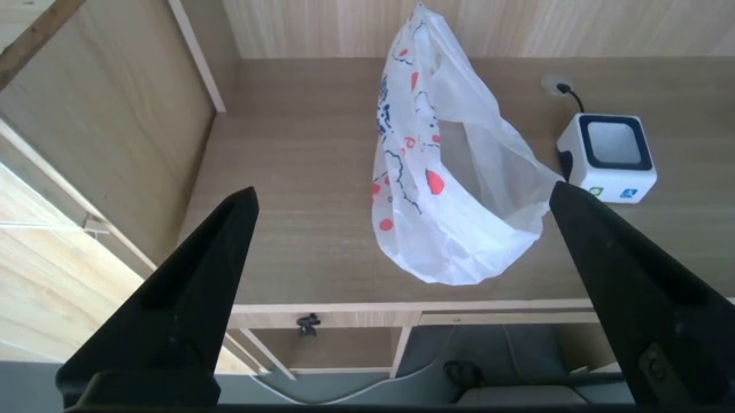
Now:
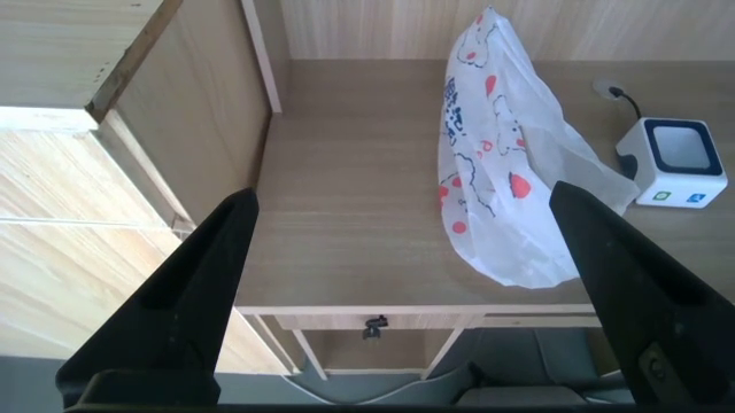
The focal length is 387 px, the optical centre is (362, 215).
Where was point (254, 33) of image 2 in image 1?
[186, 33]
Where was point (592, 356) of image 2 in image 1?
[560, 352]
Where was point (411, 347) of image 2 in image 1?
[375, 345]
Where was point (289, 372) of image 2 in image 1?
[255, 372]
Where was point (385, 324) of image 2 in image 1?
[317, 322]
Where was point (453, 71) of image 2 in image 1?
[387, 69]
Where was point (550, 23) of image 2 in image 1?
[496, 20]
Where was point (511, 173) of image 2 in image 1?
[427, 170]
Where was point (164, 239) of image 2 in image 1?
[79, 239]
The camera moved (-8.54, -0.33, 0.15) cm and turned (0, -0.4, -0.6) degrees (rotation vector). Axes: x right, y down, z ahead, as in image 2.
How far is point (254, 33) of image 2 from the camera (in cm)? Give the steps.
In image 1: (186, 33)
Lens distortion: small
Corrected for the turn = (186, 33) rotated by (0, 0.4, 0.6) degrees = (191, 32)
Disparity in x = 191 - 254 = -63 px
Pixels from centre = 191 - 362 = -171 px
Depth = (focal length × move right - pixels from centre × move ahead) / disparity = (387 × (-8.54) - (-171) × 0.15) / (-63) = (-3304.98 - (-25.65)) / (-63) = -3279.33 / (-63) = 52.1 cm
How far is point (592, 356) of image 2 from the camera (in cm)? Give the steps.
In image 1: (560, 352)
Lens distortion: small
Corrected for the turn = (560, 352) rotated by (0, 0.4, 0.6) degrees = (562, 355)
Disparity in x = 562 - 592 = -30 px
Pixels from centre = 562 - 362 = 200 px
Depth = (focal length × move right - pixels from centre × move ahead) / disparity = (387 × (-8.54) - 200 × 0.15) / (-30) = (-3304.98 - 30) / (-30) = -3334.98 / (-30) = 111.2 cm
